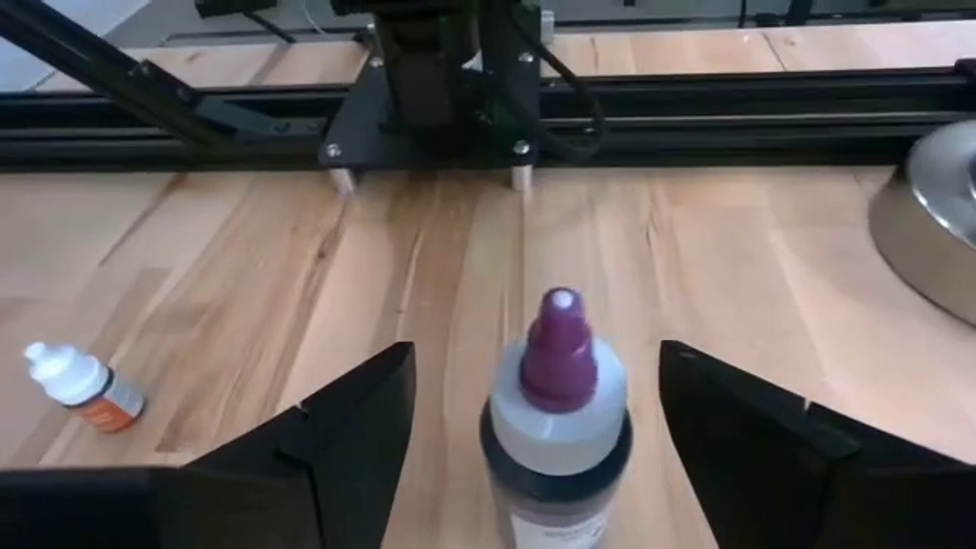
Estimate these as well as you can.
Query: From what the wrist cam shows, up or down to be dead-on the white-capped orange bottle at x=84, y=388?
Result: Down
